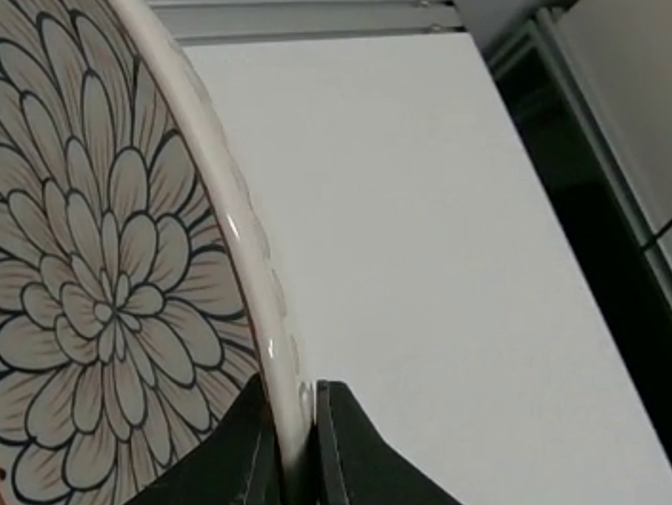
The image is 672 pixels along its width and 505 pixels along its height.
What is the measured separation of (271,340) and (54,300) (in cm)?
13.5

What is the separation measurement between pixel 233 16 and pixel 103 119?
43.2cm

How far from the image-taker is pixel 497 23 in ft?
2.88

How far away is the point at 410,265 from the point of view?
0.56 m

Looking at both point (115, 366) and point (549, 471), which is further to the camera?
point (549, 471)

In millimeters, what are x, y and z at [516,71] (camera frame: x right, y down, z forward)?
(215, -215, 912)

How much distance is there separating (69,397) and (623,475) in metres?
0.47

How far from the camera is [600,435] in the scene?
0.57 m

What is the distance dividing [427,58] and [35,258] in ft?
1.63

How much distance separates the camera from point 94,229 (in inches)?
7.69

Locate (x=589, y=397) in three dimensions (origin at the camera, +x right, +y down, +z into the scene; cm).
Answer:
(19.6, 11.3, 58.5)

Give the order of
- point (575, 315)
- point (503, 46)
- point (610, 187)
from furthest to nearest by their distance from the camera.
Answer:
1. point (503, 46)
2. point (610, 187)
3. point (575, 315)

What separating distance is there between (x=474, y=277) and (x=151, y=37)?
1.596 ft

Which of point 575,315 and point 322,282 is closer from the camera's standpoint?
point 322,282

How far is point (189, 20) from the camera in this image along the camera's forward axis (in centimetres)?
55.9

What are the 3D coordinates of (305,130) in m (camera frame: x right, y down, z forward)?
(-0.023, -0.091, 0.564)

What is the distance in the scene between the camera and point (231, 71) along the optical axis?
555mm

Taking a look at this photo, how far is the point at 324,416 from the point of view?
0.379 ft

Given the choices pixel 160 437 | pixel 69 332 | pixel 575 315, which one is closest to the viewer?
pixel 160 437

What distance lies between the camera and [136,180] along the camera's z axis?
6.89 inches

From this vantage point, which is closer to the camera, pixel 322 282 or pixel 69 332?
pixel 69 332

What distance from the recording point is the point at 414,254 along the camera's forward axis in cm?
56.3

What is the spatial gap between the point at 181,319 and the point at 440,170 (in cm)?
45.8
